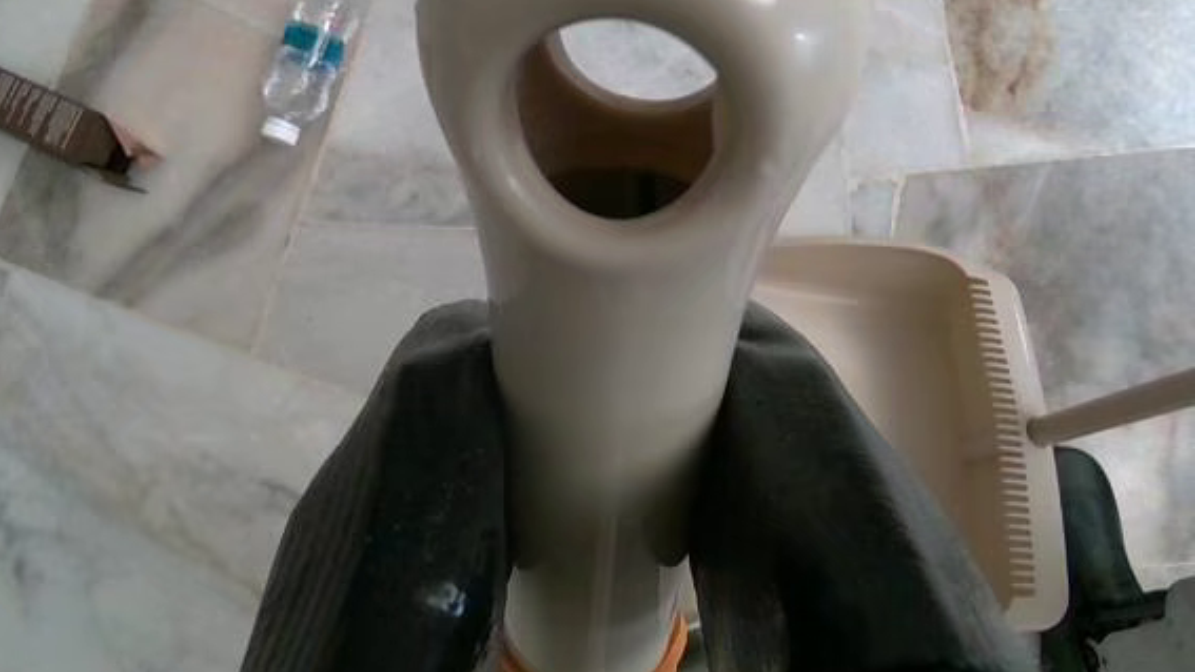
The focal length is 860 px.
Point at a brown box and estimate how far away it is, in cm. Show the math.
Location: (26, 110)
Opposite edges: (23, 137), (46, 90)
Apparent size = √((46 − 23)² + (137 − 90)²) = 52 px
Real size ≈ 4.2 cm
Distance = focal length × real size ÷ apparent size = 860 × 4.2 ÷ 52 = 69.5 cm
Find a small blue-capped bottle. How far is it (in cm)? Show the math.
Location: (306, 64)
Opposite edges: (277, 53), (338, 74)
Apparent size = √((338 − 277)² + (74 − 53)²) = 65 px
Real size ≈ 5.0 cm
Distance = focal length × real size ÷ apparent size = 860 × 5.0 ÷ 65 = 66.2 cm
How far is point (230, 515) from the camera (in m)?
0.683
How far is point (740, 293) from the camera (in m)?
0.064
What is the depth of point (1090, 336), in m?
0.642
